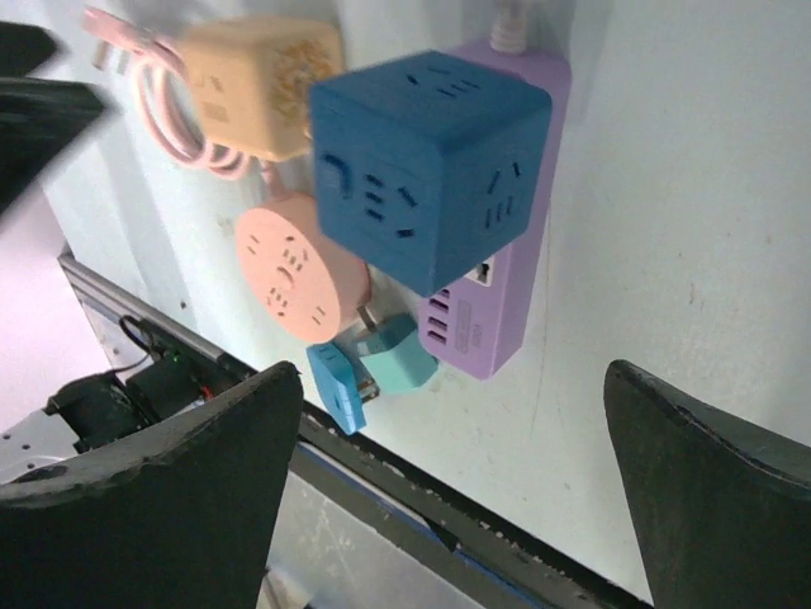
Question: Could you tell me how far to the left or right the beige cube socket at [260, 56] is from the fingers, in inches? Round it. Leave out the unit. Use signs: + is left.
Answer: 3

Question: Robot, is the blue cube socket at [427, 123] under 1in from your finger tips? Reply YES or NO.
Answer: NO.

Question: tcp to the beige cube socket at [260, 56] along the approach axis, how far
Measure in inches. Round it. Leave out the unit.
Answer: 6

